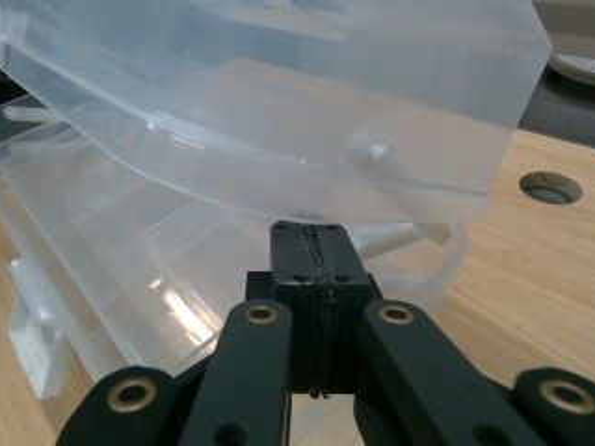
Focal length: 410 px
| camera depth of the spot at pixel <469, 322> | 28.8 cm. |
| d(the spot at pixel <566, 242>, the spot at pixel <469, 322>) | 11.9 cm. |
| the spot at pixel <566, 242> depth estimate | 33.6 cm. |
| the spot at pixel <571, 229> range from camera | 34.6 cm. |
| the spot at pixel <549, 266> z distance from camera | 31.9 cm. |
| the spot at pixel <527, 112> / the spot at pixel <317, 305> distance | 180.7 cm. |
